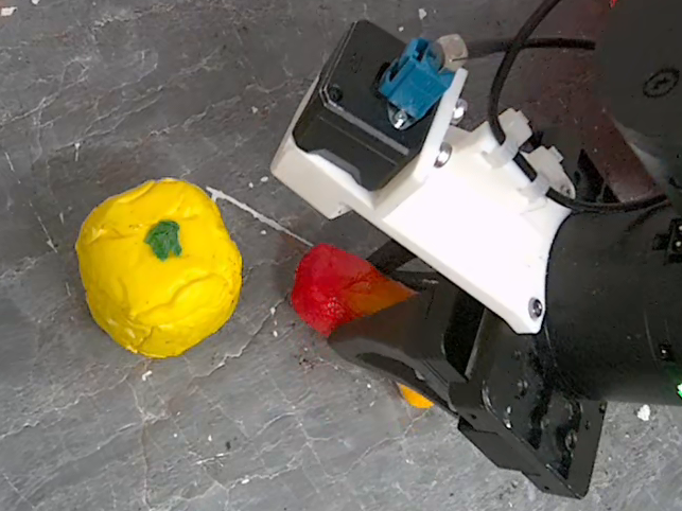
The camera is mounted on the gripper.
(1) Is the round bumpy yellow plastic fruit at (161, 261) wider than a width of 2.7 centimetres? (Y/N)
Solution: Y
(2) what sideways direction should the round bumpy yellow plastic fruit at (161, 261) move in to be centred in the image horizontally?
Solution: right
